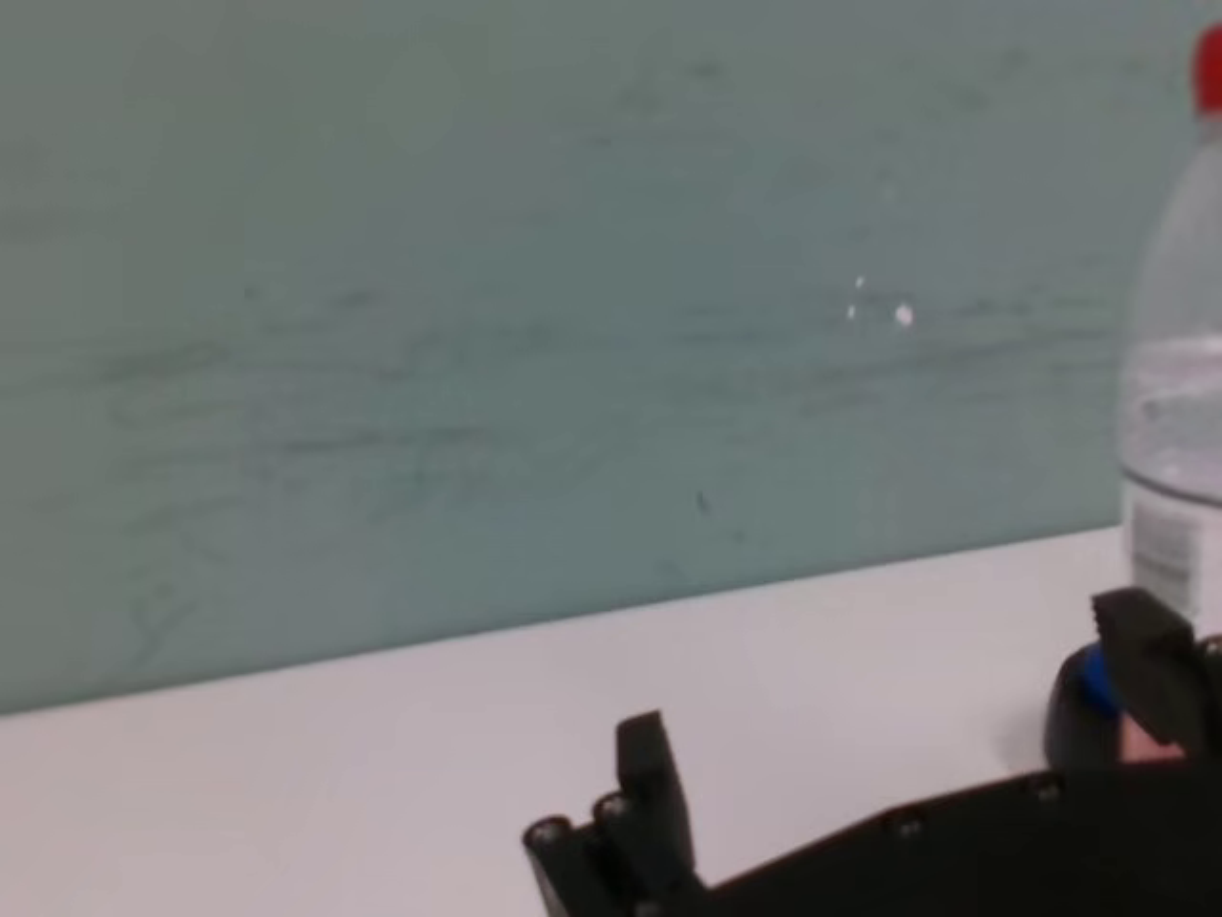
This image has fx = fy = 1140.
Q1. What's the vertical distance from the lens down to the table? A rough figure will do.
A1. 22 cm

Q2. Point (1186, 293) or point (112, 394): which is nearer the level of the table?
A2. point (112, 394)

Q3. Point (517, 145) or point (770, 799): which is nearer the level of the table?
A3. point (770, 799)

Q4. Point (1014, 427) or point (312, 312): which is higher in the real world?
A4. point (312, 312)

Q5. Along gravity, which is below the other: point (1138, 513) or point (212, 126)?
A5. point (1138, 513)

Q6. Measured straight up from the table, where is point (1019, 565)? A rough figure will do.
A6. 0 cm

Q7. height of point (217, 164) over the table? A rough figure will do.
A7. 22 cm

